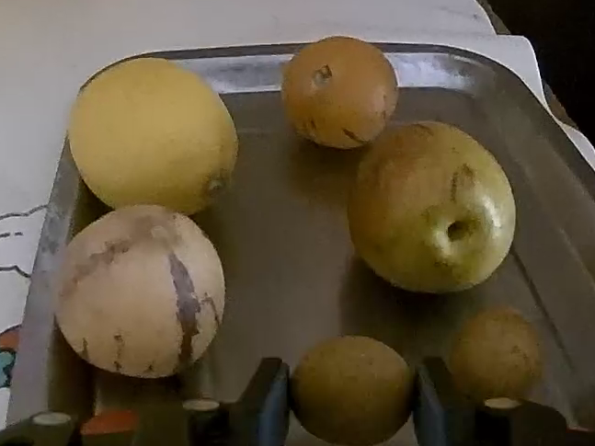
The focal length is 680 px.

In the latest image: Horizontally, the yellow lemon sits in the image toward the left.
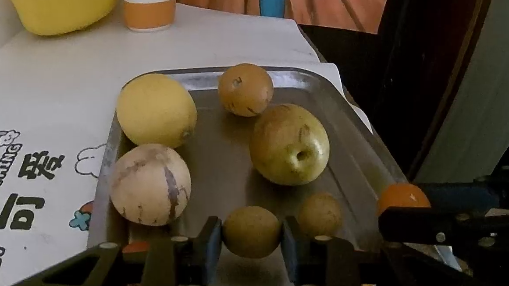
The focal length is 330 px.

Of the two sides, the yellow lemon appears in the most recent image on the left.
